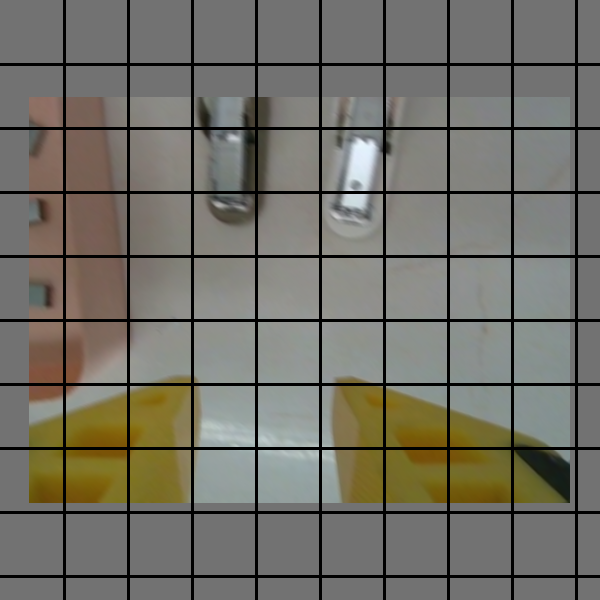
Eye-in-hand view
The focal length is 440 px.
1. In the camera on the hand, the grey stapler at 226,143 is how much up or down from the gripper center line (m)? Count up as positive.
+0.023
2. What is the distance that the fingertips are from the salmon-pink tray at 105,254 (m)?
0.160
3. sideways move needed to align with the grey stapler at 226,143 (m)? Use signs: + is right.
-0.018
